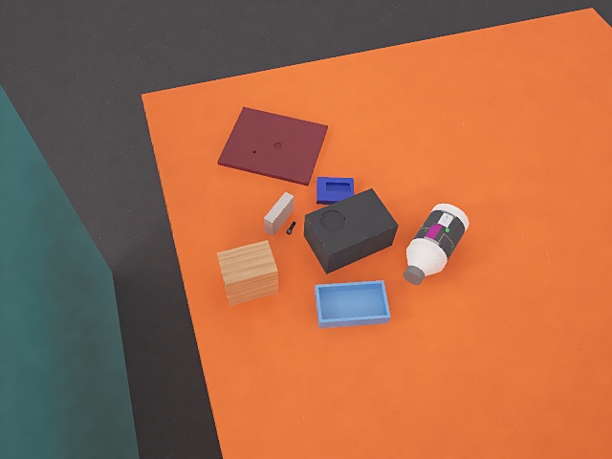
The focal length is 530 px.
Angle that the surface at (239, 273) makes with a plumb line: 90°
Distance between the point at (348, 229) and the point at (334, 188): 5.3 inches
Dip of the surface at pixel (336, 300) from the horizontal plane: 0°
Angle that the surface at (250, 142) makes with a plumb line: 90°
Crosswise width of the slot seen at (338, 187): 0.8 inches
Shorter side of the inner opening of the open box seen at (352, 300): 2.0 inches
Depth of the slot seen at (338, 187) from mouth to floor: 0.3 inches
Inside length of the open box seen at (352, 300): 3.8 inches
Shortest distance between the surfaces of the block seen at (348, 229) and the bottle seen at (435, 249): 1.0 inches
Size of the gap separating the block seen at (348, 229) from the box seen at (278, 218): 1.6 inches
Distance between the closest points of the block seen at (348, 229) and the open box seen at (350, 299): 1.1 inches
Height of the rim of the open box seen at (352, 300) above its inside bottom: 0.7 inches
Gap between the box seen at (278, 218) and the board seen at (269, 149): 2.0 inches
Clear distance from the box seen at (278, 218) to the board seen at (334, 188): 1.6 inches
